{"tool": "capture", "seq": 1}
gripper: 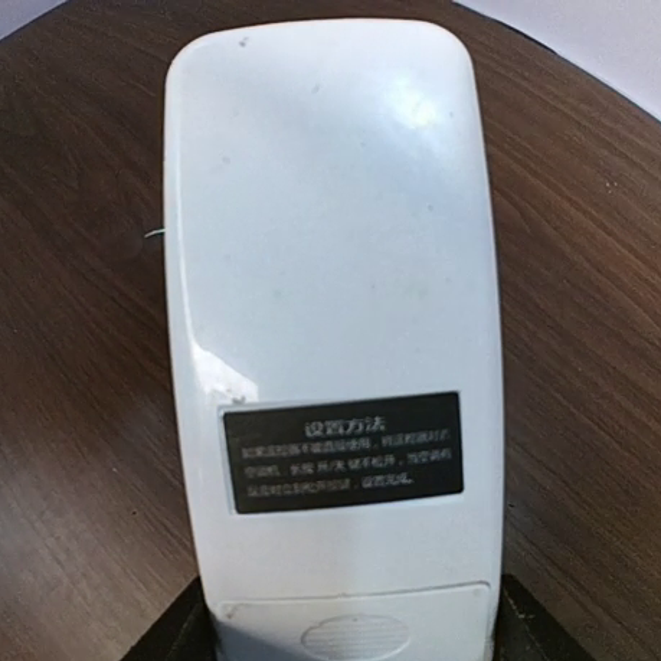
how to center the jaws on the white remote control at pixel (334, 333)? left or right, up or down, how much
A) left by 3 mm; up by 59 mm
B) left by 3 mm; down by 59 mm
A
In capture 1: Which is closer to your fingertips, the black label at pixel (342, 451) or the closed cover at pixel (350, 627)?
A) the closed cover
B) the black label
A
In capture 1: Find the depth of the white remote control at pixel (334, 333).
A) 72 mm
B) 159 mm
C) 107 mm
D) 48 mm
A
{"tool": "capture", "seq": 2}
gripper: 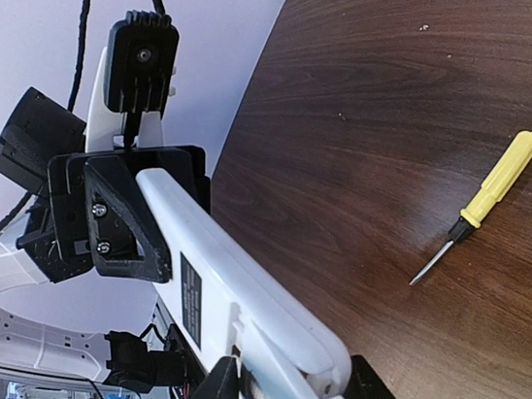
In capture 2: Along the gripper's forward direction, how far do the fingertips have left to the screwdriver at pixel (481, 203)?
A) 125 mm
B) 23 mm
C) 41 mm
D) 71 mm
A
